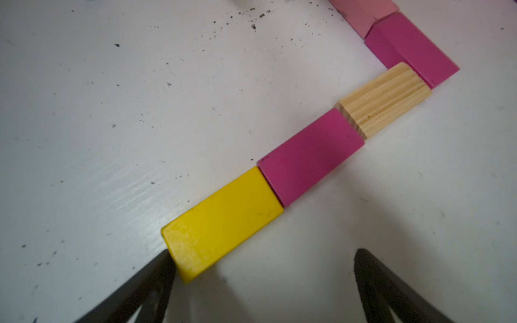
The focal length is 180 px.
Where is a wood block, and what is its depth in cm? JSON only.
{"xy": [372, 106], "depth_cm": 11.8}
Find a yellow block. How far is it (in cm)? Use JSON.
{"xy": [216, 225], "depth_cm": 9.5}
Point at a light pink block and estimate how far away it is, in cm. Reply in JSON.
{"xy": [361, 12], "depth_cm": 14.6}
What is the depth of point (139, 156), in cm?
11.4
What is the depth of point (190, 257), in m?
0.090
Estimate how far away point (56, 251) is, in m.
0.096
